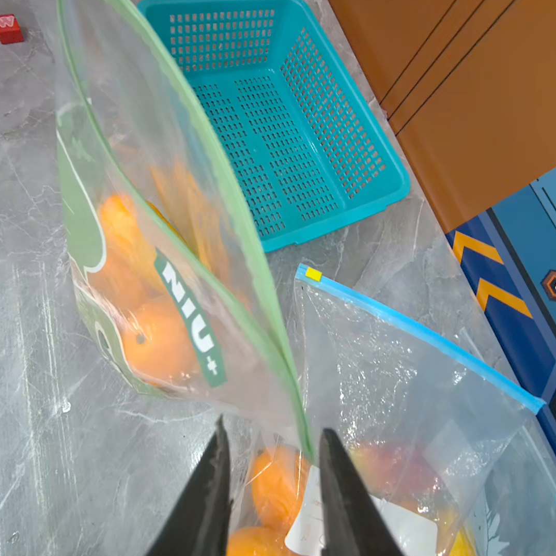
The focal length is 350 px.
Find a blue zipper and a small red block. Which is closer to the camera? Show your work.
Blue zipper: pixel (308, 275), depth ≈ 31.6 cm
Small red block: pixel (4, 23), depth ≈ 47.0 cm
Compare the depths: 31.6 < 47.0
Closer to the camera: blue zipper
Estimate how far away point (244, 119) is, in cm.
55.0
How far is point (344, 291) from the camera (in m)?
0.315
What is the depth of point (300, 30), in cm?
54.3
